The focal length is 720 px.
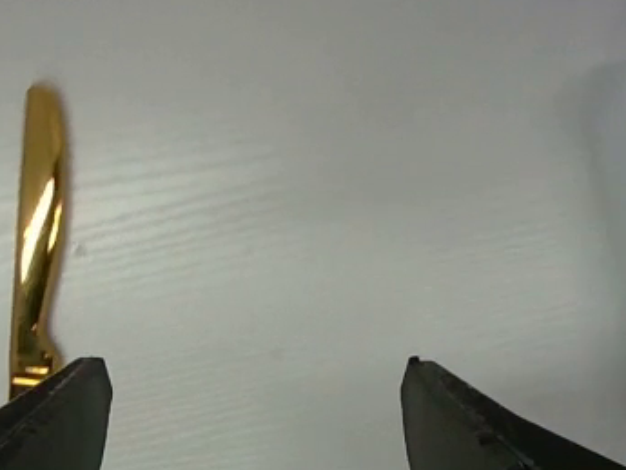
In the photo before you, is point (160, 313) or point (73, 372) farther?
point (160, 313)

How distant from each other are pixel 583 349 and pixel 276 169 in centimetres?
12.4

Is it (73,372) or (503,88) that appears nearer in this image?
(73,372)

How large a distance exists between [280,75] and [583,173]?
112mm

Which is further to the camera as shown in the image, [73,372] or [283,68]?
[283,68]

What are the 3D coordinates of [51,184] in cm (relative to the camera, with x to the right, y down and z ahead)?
(-9.9, -1.9, 26.5)

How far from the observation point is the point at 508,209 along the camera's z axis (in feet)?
0.844

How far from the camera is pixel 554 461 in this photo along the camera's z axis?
0.291ft

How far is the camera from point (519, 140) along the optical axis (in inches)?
10.17

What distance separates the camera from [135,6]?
0.267m

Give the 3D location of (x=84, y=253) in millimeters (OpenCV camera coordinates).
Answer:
(-86, 7, 263)

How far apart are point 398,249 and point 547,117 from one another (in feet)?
0.226

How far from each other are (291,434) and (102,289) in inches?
3.46

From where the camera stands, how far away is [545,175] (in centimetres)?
25.7

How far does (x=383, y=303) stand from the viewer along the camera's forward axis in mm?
257

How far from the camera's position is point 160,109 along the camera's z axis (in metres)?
0.265

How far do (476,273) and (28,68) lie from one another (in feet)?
0.601

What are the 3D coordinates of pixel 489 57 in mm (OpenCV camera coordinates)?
(61, -62, 261)

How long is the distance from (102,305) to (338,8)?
13.9 centimetres

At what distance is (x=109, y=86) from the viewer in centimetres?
26.6

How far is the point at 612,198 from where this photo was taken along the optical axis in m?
0.254
